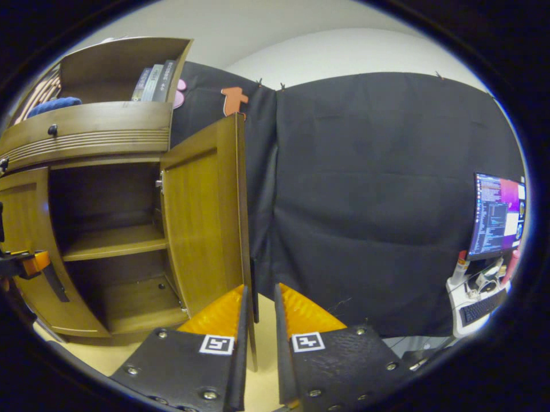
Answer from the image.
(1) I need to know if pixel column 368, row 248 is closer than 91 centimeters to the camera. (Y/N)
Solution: Y
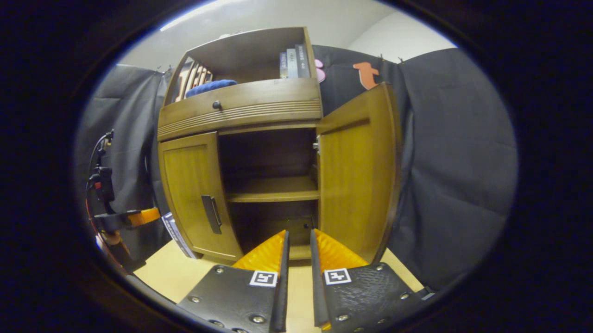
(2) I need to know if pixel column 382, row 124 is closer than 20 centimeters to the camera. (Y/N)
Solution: Y
